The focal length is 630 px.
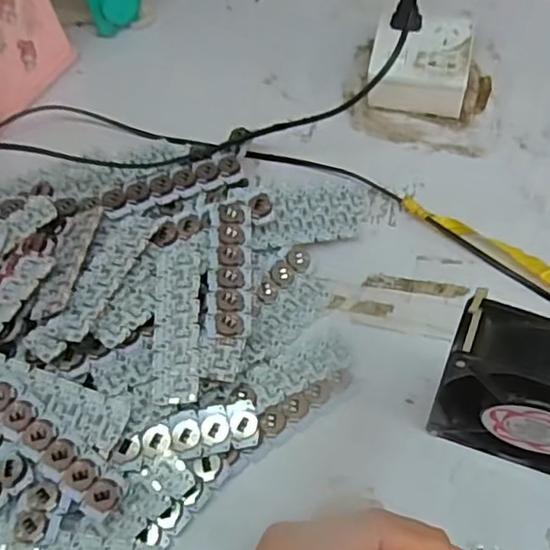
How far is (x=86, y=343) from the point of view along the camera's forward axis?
42.8 cm

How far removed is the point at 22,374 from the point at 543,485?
0.34m

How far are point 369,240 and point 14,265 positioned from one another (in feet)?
0.84

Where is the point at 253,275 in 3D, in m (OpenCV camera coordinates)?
(-0.013, 0.002, 0.460)

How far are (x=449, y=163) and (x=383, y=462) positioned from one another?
0.900 ft

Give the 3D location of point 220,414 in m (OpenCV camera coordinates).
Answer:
(-0.033, 0.091, 0.409)

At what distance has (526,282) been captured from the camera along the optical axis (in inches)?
17.97

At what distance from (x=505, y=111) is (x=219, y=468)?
1.319ft

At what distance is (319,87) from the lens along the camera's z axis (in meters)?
0.62

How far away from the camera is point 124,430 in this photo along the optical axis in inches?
15.60

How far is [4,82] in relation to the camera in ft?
1.96

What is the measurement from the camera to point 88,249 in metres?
0.47

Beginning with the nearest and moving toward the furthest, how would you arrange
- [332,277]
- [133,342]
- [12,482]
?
[12,482] < [133,342] < [332,277]

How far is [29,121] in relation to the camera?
1.986 feet

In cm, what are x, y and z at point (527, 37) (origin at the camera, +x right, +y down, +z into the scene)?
(24.9, -23.1, 60.4)

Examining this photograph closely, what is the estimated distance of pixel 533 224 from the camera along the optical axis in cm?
48.9

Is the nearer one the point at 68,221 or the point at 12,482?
the point at 12,482

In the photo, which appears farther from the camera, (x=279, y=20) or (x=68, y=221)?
(x=279, y=20)

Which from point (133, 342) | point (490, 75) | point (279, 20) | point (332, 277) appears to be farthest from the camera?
point (279, 20)

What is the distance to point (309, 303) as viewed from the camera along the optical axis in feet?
1.54

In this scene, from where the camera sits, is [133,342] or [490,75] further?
[490,75]

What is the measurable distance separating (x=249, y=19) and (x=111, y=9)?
13.1 cm

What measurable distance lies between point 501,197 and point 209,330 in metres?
0.27
